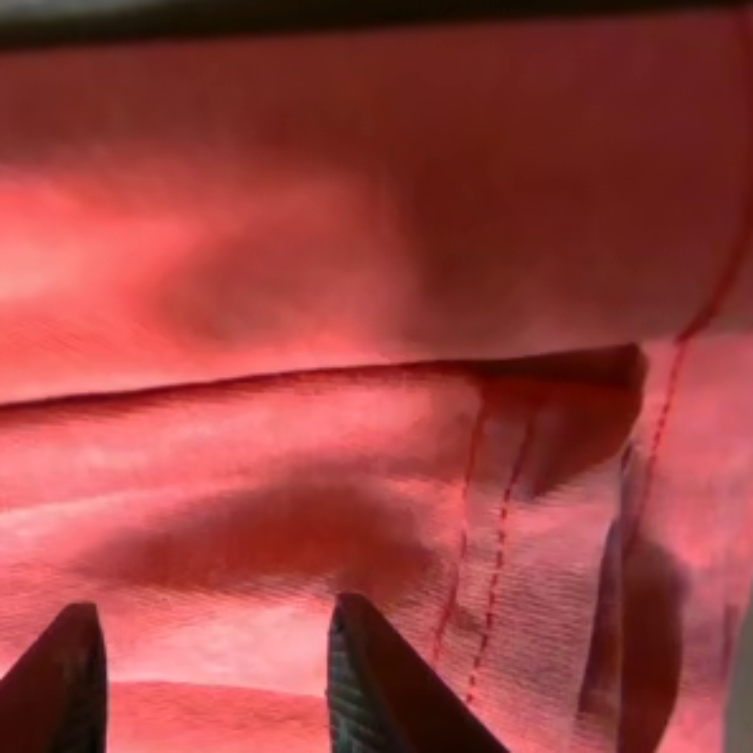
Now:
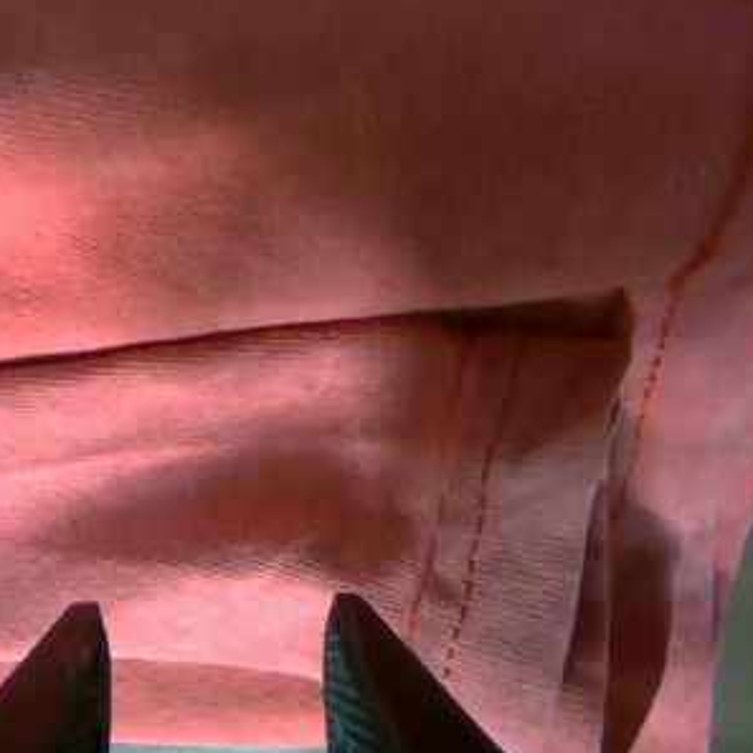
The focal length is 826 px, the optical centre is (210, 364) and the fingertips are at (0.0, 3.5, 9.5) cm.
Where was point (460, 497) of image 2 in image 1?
[480, 533]
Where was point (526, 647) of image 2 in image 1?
[543, 676]
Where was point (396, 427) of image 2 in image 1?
[420, 466]
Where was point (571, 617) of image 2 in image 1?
[586, 648]
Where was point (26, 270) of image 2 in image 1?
[75, 317]
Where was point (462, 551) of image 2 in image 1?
[483, 584]
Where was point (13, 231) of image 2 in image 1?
[65, 283]
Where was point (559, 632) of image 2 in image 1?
[574, 662]
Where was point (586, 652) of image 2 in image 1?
[601, 682]
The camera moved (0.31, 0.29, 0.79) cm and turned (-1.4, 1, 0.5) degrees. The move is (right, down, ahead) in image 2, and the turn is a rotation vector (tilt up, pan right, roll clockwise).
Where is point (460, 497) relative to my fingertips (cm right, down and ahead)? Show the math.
Same point in image 1: (480, 533)
Lens distortion: small
Without the rotation = (480, 533) rotated by (1.4, -1, -0.5) degrees = (464, 509)
Disparity in y = 509 − 497 = 12 px
Pixels from centre = 509 − 364 = 145 px
Depth = (focal length × move down − pixels from centre × move ahead) ÷ disparity = (826 × 0.29 − 145 × 0.79) ÷ 12 = (239.54 − 114.55) ÷ 12 = 124.99 ÷ 12 = 10.4 cm
Right of the camera = (x − centre x) × depth ÷ focal length = (460 − 210) × 10.4 ÷ 826 = 3.1 cm
Down from the camera = (y − centre y) × depth ÷ focal length = (497 − 364) × 10.4 ÷ 826 = 1.7 cm
From the fingertips = (right, down, depth) − fingertips = (3.1, 1.7, 10.4) − (0.0, 3.5, 9.5) = (3.1, -1.8, 0.9) cm
Would closing now pinch that exact spot? no
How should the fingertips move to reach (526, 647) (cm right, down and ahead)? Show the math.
Same point in image 1: (543, 676)
Lens distortion: small
Without the rotation = (543, 676) rotated by (1.4, -1, -0.5) degrees = (526, 648)
Disparity in y = 648 − 647 = 1 px, too small to triangulate
Estimated depth ≈ 9.9 cm
Right of the camera = (x − centre x) × depth ÷ focal length = (526 − 210) × 9.9 ÷ 826 = 3.8 cm
Down from the camera = (y − centre y) × depth ÷ focal length = (647 − 364) × 9.9 ÷ 826 = 3.4 cm
From the fingertips = (right, down, depth) − fingertips = (3.8, 3.4, 9.9) − (0.0, 3.5, 9.5) = (3.8, -0.1, 0.4) cm
Would closing now pinch that exact spot? maybe
